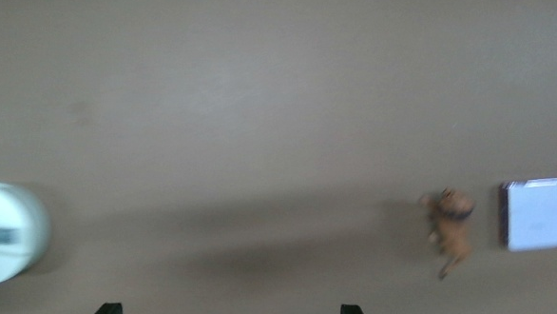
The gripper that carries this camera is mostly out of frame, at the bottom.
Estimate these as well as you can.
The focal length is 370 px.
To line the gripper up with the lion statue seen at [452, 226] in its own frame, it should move 243 mm right and 25 mm down.
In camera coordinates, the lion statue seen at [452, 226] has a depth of 433 mm.
